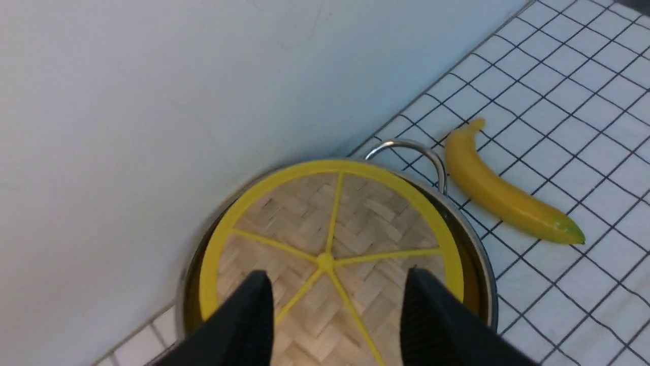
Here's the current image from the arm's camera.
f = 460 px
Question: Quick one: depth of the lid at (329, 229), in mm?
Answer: 383 mm

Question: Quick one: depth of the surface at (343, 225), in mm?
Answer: 379 mm

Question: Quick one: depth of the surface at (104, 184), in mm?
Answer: 305 mm

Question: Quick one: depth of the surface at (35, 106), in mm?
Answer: 237 mm

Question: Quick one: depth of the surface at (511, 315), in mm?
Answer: 441 mm

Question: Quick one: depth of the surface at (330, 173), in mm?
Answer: 429 mm

